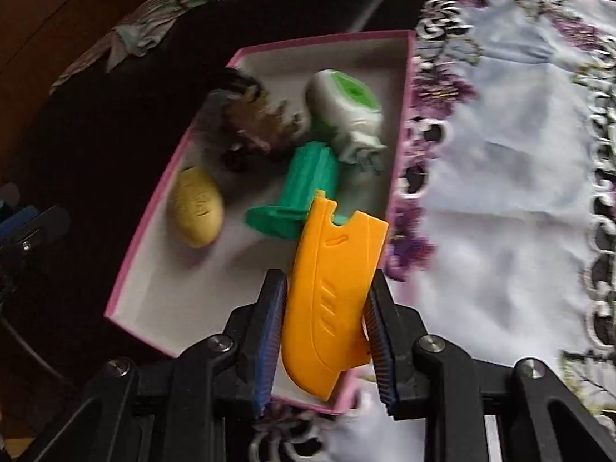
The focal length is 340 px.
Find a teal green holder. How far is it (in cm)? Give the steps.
Location: (314, 171)
Opposite edges: (266, 234), (332, 152)
Span in pixels = sqrt((332 - 266)**2 + (234 - 152)**2) = 105 px
Real span ~ 6.8 cm
Depth = focal length * real span / span in pixels = 340 * 6.8 / 105 = 22.0 cm
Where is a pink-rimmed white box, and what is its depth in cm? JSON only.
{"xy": [175, 294], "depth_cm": 23.6}
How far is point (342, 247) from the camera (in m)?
0.12
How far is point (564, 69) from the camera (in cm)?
25.1
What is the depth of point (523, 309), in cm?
16.7
